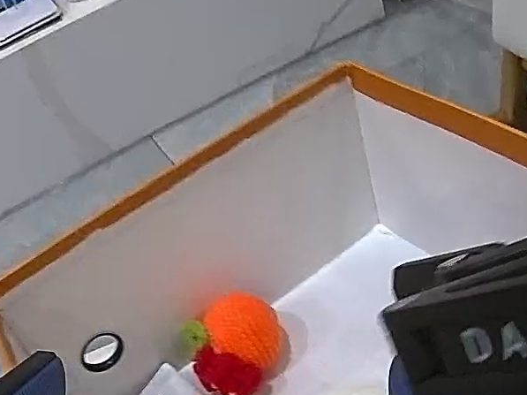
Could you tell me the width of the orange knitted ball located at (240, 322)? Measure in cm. roughly 4.1 cm
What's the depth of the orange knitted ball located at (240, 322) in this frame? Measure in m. roughly 0.322 m
